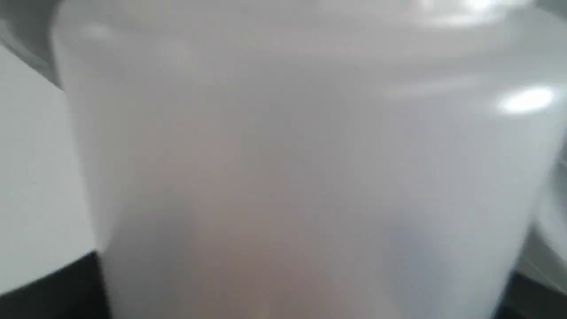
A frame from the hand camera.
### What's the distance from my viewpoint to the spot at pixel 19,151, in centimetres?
56.1 centimetres

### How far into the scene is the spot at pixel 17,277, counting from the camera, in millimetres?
433 millimetres

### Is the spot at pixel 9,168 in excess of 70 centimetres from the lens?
no

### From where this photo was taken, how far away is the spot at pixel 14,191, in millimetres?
511 millimetres

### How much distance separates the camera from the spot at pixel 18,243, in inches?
18.2 inches

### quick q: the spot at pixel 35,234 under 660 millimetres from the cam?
yes

